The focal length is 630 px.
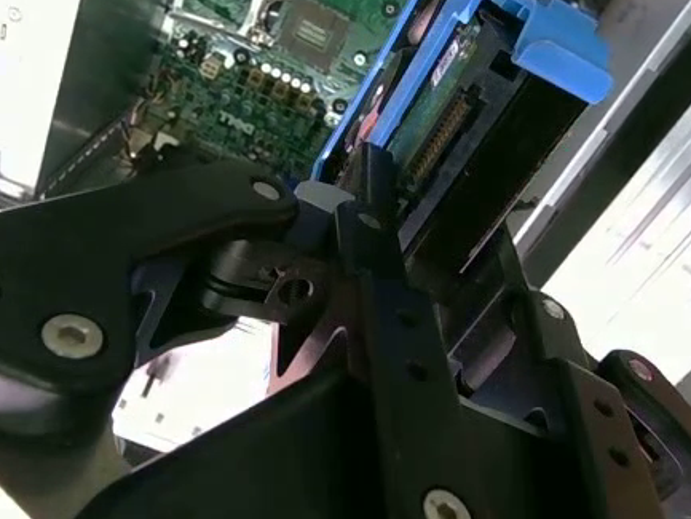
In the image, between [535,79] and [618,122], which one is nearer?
[535,79]

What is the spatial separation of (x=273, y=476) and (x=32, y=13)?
0.290m

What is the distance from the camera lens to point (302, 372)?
10.4 cm

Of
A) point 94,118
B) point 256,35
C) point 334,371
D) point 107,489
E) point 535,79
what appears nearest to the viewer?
point 107,489

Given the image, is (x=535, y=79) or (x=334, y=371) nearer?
(x=334, y=371)

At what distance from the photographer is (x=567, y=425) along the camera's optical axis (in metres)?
0.087

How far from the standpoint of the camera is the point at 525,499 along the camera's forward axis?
0.079m

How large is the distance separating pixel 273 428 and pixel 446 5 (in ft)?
0.371

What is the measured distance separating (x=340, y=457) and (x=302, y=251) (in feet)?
0.158

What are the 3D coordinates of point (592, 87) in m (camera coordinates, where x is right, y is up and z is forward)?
(0.047, 0.033, 0.117)

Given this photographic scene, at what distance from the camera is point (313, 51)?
0.423 meters

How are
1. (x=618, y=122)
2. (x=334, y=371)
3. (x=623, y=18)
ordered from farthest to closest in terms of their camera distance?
(x=623, y=18)
(x=618, y=122)
(x=334, y=371)

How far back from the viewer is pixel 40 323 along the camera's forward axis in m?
0.069

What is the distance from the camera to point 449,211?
13.5cm

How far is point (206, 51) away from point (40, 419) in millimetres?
401

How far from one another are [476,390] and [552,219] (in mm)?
199

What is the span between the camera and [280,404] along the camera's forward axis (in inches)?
3.03

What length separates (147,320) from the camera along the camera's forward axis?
3.77 inches

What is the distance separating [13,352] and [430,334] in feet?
0.171

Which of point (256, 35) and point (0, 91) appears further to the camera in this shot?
point (256, 35)

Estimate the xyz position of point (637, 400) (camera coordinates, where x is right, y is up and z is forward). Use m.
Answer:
(0.051, -0.025, 0.108)

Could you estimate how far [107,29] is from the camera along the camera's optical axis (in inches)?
13.08

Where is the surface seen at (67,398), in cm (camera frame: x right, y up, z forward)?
(-2.8, -1.4, 6.5)
